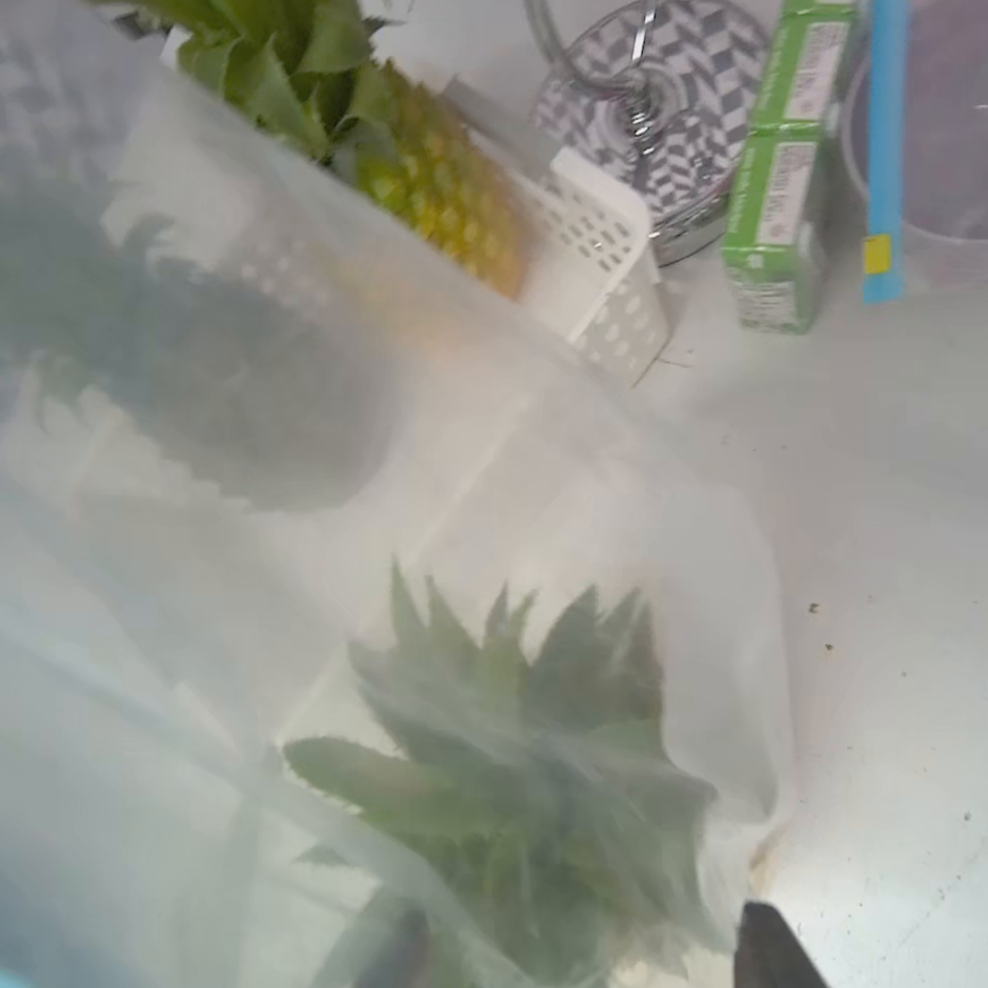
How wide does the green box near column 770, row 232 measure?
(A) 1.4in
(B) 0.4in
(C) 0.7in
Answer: A
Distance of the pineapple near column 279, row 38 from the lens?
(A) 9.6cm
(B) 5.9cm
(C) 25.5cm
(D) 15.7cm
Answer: C
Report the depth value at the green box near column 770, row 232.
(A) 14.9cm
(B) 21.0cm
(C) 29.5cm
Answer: C
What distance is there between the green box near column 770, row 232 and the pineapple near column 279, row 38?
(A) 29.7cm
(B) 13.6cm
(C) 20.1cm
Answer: C
